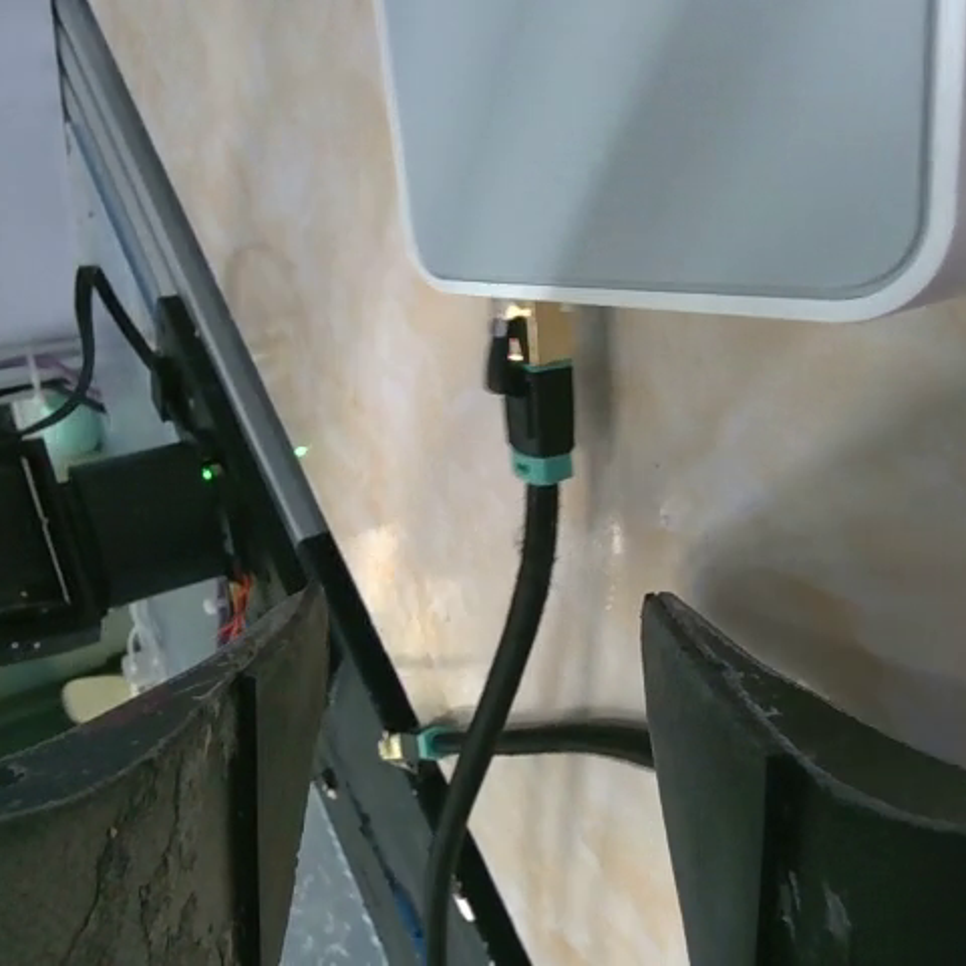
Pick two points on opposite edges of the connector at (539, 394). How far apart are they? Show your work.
Real span: about 1.2 cm
Edges: (502, 394), (572, 394)
Apparent span = 572 - 502 = 70 px
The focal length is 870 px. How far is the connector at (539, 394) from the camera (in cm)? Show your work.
Distance = focal length * real span / apparent span = 870 * 1.2 / 70 = 14.9 cm
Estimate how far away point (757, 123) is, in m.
0.087
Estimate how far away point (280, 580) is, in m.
0.344
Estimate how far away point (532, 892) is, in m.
0.245
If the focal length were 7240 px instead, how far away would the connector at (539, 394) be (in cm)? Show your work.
Distance = focal length * real span / apparent span = 7240 * 1.2 / 70 = 124.1 cm
